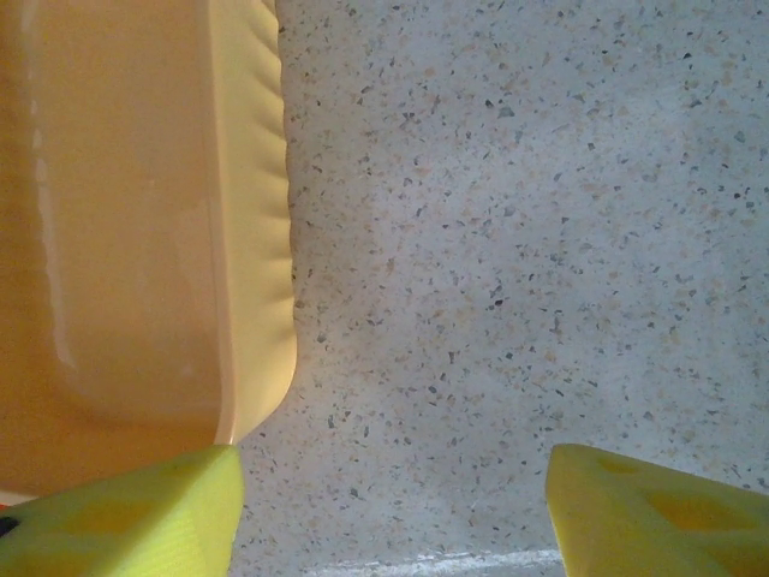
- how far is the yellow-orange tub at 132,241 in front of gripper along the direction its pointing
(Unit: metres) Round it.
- Around 0.13 metres forward.
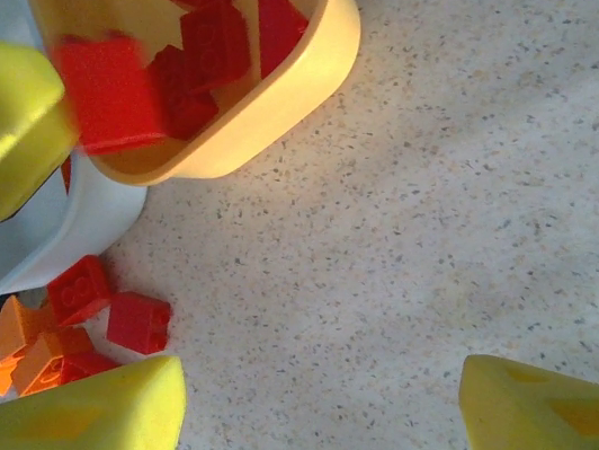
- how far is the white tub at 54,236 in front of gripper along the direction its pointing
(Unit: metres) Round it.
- Around 0.14 metres forward.
